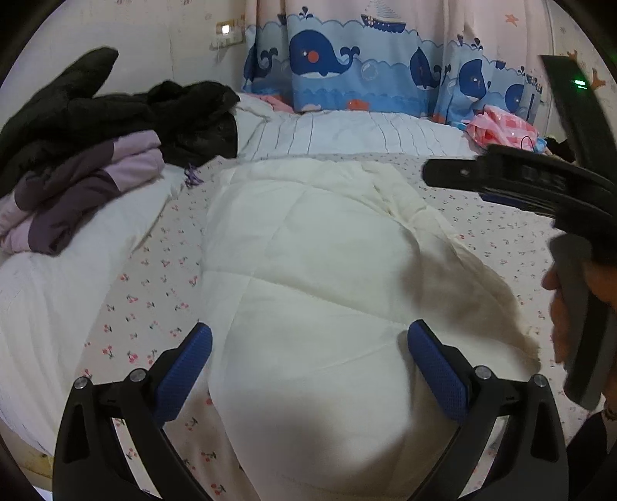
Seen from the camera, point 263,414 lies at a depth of 8.5 centimetres.
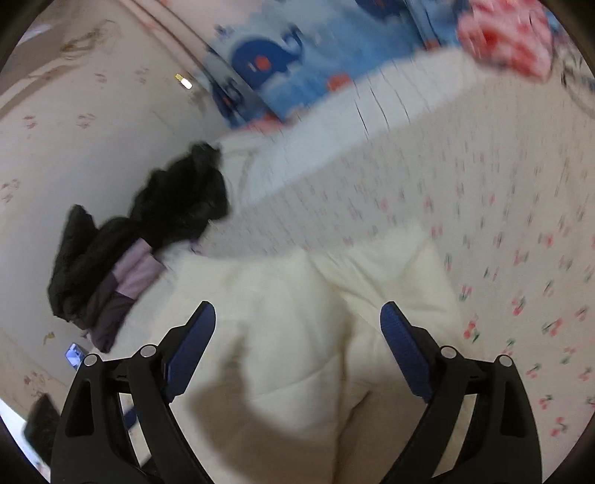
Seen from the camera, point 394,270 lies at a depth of 21.1 centimetres.
